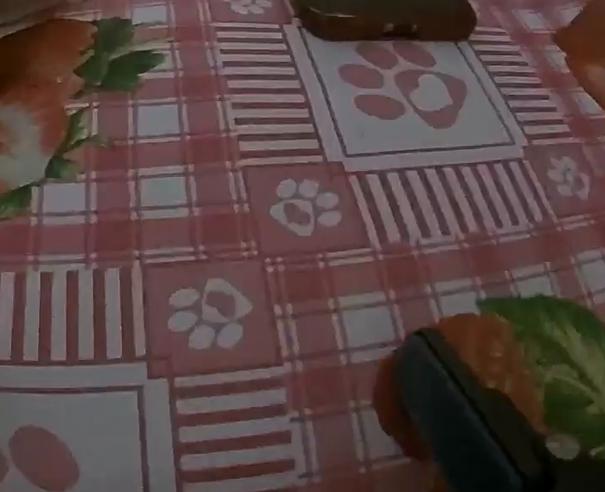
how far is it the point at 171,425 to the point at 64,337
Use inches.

Roughly 1.2in.

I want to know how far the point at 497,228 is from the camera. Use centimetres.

Estimated at 14.8cm.

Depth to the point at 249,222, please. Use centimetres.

13.4cm from the camera.

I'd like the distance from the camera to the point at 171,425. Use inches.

I'd say 4.1in.

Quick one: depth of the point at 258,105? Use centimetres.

I'd say 15.4cm.

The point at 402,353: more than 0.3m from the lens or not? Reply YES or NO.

NO.

